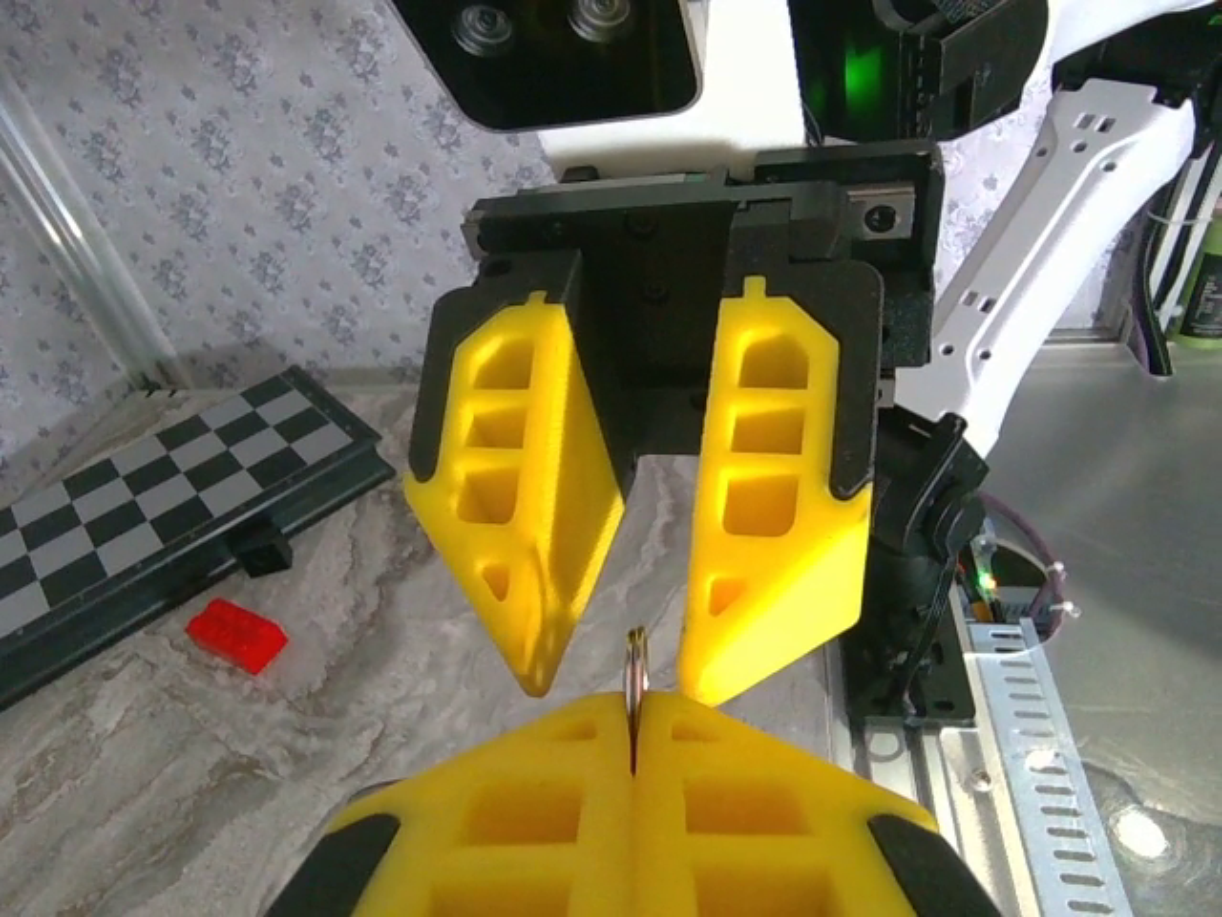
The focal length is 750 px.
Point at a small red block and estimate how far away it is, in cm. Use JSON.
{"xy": [231, 631], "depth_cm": 50.9}
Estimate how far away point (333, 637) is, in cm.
52.0
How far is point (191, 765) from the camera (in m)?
0.456
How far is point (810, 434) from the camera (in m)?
0.111
